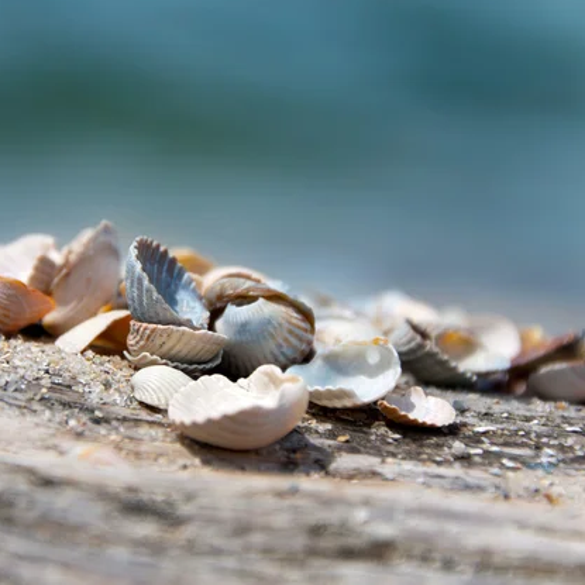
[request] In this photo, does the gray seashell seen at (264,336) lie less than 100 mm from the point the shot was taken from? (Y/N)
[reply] N.
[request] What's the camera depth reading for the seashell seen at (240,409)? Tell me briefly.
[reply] Depth: 160 mm.
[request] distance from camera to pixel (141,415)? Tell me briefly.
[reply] I'd say 179 mm.
